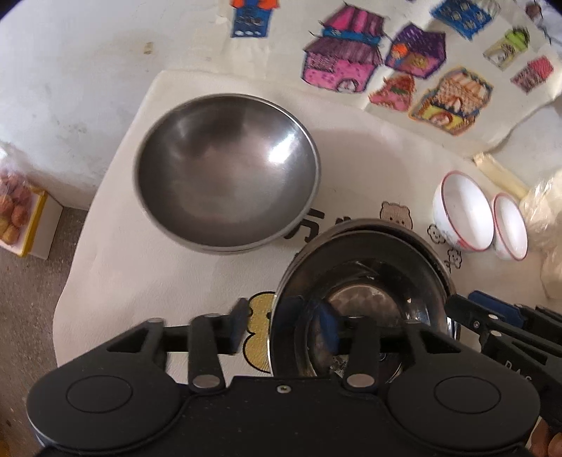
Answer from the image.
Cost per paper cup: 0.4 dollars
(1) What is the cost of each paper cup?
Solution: 0.4 dollars
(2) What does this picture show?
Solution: It shows a black gripper over a table with metal bowls and two white cups on a pale surface decorated with colourful little houses.
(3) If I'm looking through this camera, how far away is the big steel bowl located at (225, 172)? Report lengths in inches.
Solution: 7.1 in
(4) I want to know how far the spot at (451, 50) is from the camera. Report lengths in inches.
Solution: 6.5 in
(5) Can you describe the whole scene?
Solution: A pale surface printed with colourful houses and cartoon animals holds shiny metal bowls and a pair of white cups with red rims. A black gripper reaches in from the bottom, in front of the nearer bowls. A plain light wall and a bit of floor can be seen on the left.
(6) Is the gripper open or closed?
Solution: The gripper is open, with a gap between its two black fingers.
